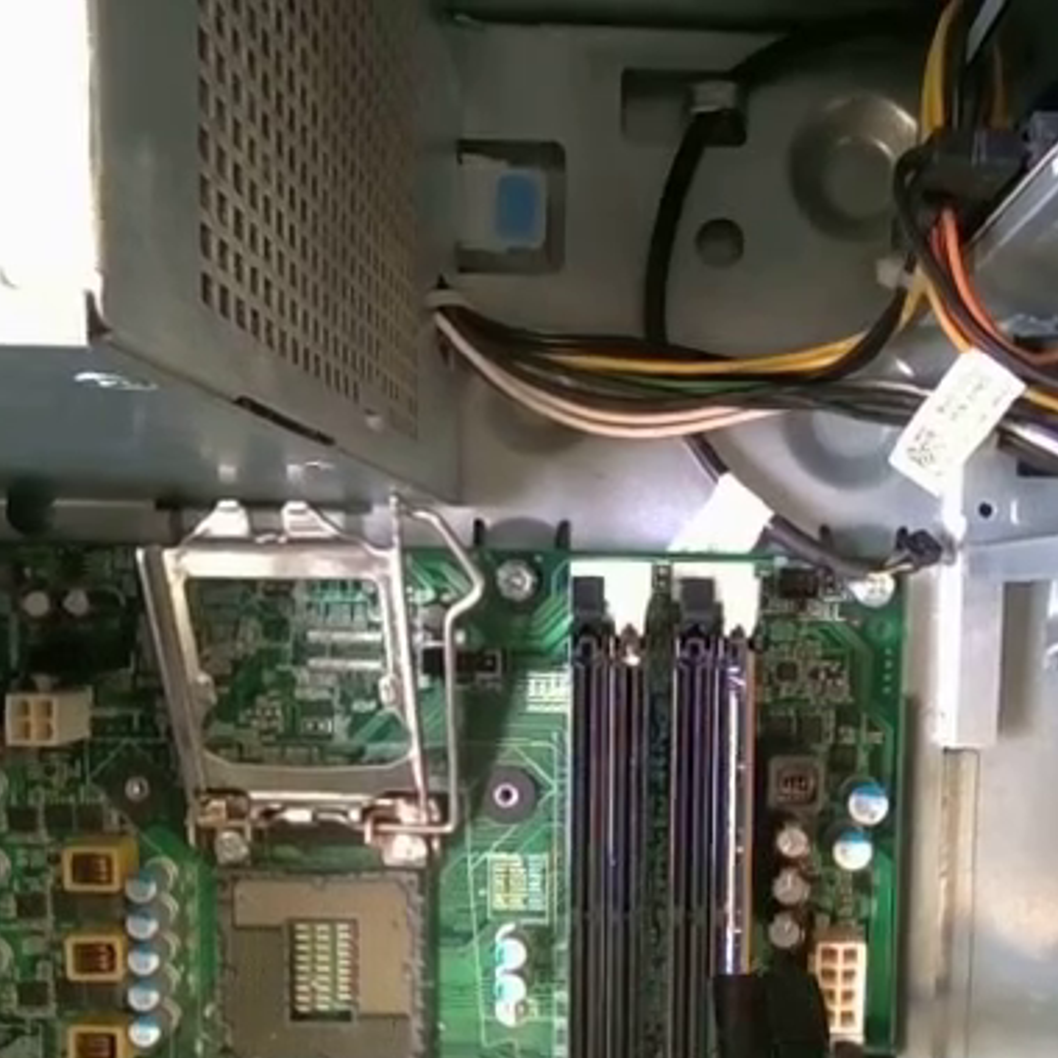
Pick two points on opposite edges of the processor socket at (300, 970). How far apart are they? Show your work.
Physical size ≈ 4.1 cm
Opposite edges: (224, 970), (424, 970)
Size in pixels = 424 - 224 = 200 px
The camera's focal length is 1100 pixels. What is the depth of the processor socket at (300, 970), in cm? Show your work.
Depth = focal length · physical size / size in pixels = 1100 · 4.1 / 200 = 22.6 cm
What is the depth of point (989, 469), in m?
0.227
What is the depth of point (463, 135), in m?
0.224
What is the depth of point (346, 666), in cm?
22.2
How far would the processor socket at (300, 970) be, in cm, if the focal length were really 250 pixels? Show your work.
Depth = focal length · physical size / size in pixels = 250 · 4.1 / 200 = 5.1 cm
